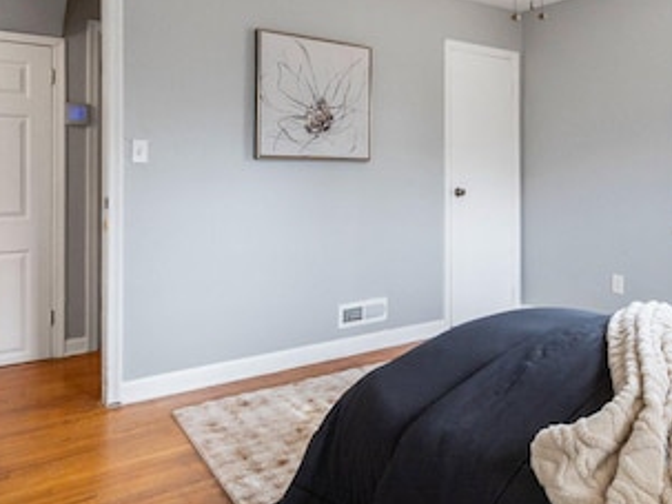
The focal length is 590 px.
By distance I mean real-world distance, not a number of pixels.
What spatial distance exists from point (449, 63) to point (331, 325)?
1.94 m

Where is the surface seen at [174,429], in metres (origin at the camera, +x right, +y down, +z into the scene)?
(-0.68, 0.77, 2.98)

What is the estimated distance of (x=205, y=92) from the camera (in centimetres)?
329

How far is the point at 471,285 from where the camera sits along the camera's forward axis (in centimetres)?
426

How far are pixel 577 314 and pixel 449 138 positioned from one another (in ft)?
7.86

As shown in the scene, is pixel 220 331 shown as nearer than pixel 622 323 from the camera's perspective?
No

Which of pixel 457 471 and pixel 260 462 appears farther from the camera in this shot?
pixel 260 462

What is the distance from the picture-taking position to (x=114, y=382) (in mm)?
3286

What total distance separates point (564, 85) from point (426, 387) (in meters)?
3.18

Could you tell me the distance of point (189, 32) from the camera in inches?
126

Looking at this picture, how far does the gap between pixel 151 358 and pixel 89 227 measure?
127 cm

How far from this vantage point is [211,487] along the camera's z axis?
2.44 meters

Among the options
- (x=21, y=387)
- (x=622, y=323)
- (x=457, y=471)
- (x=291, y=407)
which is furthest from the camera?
(x=21, y=387)

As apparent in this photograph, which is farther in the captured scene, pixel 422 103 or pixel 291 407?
pixel 422 103

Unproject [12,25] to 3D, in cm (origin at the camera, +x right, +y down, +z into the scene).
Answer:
(-192, -141, 387)

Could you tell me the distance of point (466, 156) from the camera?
13.5 ft

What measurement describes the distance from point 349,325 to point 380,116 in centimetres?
135

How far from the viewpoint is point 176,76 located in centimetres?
321

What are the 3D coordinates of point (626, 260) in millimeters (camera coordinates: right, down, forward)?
(1895, 68, 3576)

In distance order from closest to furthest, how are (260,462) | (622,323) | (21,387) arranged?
(622,323) < (260,462) < (21,387)

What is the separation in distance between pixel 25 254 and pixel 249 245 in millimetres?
1495

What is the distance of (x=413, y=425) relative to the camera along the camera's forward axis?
1.33 meters

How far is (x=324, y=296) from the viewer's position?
3764 mm
